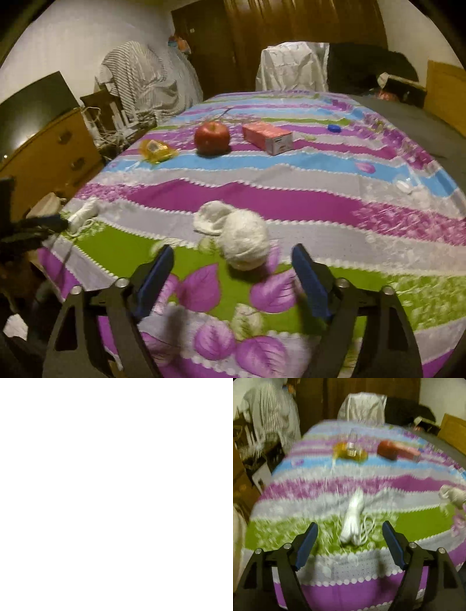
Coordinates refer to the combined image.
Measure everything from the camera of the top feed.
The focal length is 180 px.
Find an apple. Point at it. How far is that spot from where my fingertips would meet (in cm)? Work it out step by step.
Where the fingertips would meet: at (233, 247), depth ≈ 12.9 cm
Apple: at (212, 137), depth ≈ 35.7 cm
Forward = object depth - fingertip depth = 35.7 - 12.9 = 22.8 cm
Right of the fingertips ≈ -4.3 cm
Down from the fingertips ≈ -16.3 cm
Total distance = √(forward² + right² + down²) = √(22.8² + (-4.3)² + (-16.3)²) = 28.4 cm
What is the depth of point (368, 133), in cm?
36.0
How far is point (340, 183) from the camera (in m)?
0.228
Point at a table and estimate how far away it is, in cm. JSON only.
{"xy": [335, 186], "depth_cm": 22.4}
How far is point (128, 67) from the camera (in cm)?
107.6
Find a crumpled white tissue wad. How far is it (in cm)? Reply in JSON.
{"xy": [244, 238], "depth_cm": 12.7}
